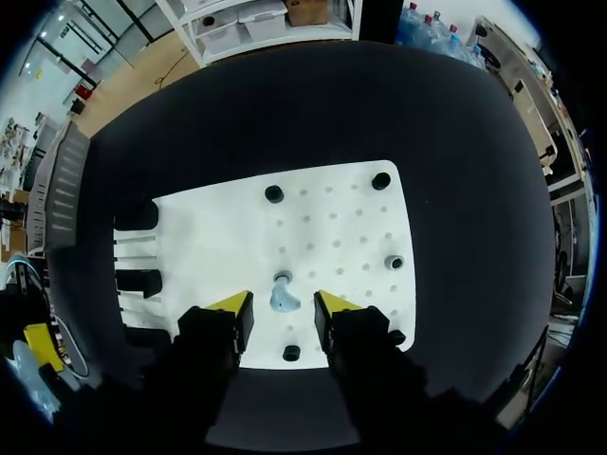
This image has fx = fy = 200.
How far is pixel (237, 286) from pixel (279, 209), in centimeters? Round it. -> 7
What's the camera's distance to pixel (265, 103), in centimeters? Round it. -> 17
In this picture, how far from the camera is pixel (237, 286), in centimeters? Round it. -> 14
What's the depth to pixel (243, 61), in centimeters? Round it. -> 19
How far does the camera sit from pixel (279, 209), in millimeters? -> 149
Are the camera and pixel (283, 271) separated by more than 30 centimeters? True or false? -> False
